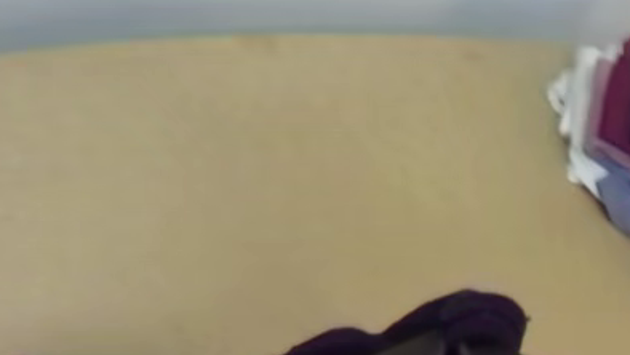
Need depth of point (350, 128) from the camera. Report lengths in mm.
Looks like 582 millimeters.
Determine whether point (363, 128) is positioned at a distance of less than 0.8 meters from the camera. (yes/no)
Yes
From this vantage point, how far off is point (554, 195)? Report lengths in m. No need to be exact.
It's roughly 0.62 meters from the lens.
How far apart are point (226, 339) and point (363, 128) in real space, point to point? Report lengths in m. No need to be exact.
0.28 meters or so.
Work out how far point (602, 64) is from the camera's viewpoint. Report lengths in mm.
Roughly 646 millimeters.
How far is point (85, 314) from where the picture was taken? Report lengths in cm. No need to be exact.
Looks like 39 centimeters.
